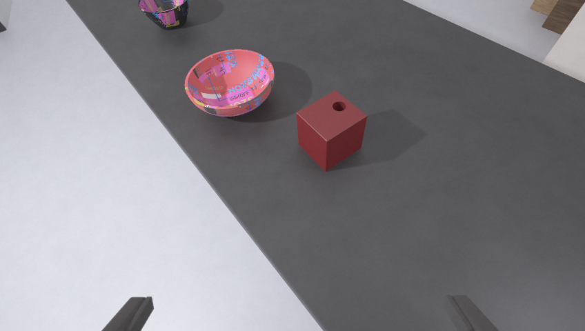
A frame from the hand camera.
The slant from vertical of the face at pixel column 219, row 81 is 53°.
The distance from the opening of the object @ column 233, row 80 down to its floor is 48 mm.
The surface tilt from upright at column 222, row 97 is 90°.
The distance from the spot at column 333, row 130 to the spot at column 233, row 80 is 270 mm.
